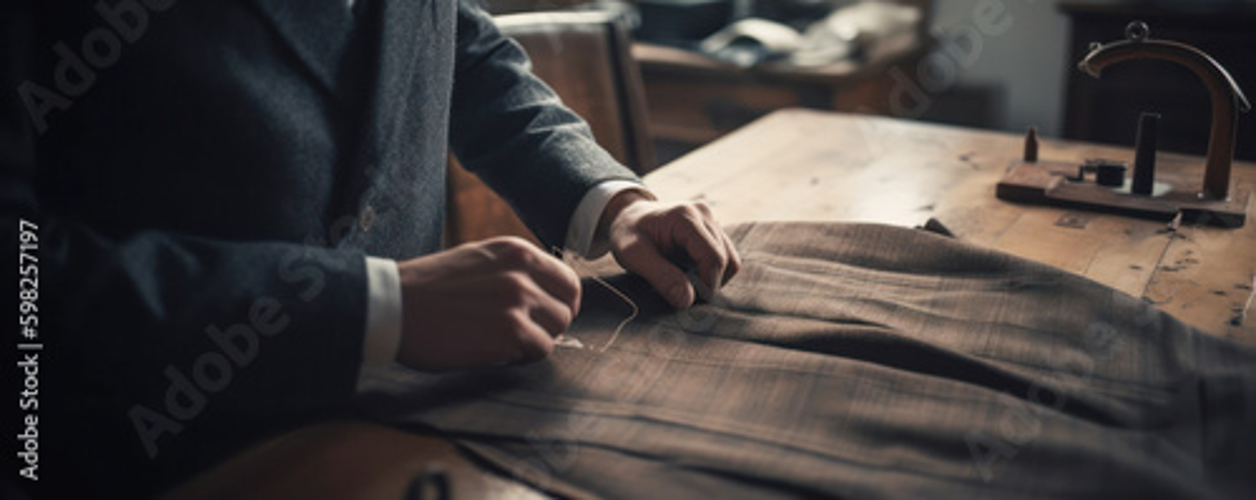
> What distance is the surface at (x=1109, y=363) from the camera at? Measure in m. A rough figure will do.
1.00 metres
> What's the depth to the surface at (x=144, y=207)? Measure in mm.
1018 millimetres
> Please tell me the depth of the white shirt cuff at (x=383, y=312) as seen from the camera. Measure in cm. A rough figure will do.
94 centimetres
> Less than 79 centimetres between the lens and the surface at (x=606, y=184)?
no
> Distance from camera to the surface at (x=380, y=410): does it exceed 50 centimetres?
yes
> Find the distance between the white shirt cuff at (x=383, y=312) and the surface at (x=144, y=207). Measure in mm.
216 millimetres
